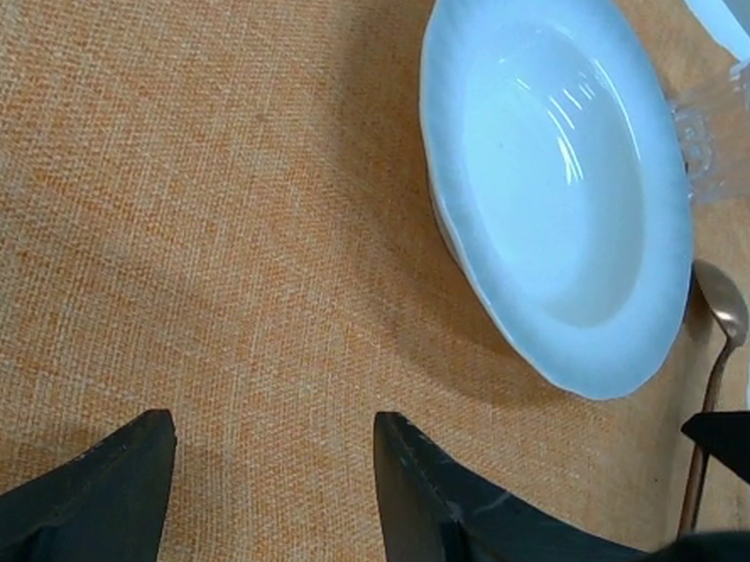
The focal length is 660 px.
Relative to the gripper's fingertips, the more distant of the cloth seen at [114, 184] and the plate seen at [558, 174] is the plate.
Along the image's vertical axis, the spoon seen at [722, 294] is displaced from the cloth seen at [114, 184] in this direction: down.
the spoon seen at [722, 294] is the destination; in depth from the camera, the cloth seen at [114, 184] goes farther
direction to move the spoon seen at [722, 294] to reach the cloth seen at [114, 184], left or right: left
